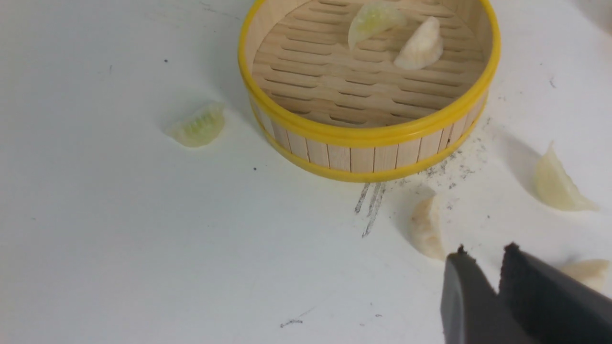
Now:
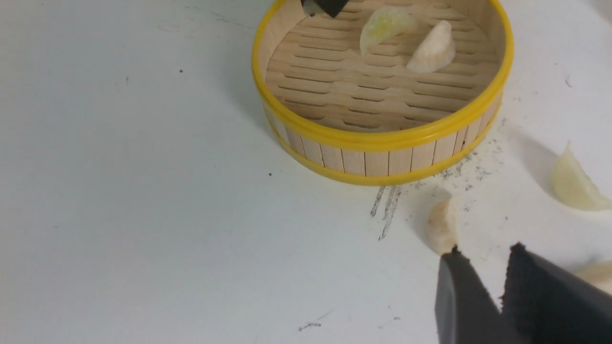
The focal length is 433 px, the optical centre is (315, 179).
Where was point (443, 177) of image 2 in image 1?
[428, 174]
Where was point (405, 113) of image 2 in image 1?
[391, 110]
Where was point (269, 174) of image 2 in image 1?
[254, 168]
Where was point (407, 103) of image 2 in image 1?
[394, 99]
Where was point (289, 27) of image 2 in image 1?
[277, 19]
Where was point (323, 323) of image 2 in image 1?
[305, 319]
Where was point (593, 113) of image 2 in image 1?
[576, 114]
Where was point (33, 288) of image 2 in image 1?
[10, 280]
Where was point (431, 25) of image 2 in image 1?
[419, 21]
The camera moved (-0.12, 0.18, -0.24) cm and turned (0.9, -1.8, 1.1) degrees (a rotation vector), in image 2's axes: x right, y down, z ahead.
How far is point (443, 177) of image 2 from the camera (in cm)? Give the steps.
Same point in image 1: (428, 174)
Lens distortion: small
Without the rotation = (428, 174) rotated by (-0.9, 1.8, -1.1) degrees = (443, 178)
Parallax in y = 178 − 177 = 1 px, too small to triangulate
Estimated depth ≈ 37.0 cm
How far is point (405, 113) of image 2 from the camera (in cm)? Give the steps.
Same point in image 1: (391, 110)
Lens distortion: small
Without the rotation = (391, 110) rotated by (-0.9, 1.8, -1.1) degrees = (404, 115)
Parallax in y = 115 − 113 = 2 px, too small to triangulate
Estimated depth ≈ 36.9 cm
